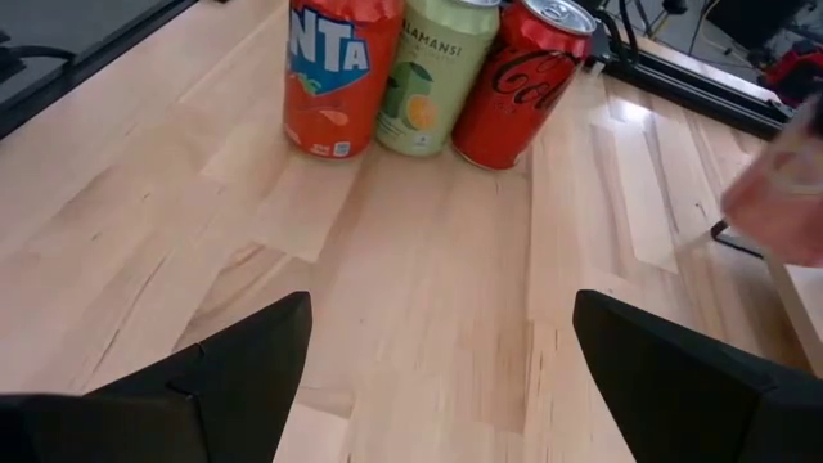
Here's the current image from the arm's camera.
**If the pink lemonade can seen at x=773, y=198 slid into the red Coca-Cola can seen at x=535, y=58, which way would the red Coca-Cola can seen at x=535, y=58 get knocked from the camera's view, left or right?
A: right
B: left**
B

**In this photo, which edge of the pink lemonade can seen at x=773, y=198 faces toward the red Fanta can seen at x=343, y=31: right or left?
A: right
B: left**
B

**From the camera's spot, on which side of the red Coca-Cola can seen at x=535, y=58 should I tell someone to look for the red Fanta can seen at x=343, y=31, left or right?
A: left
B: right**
A

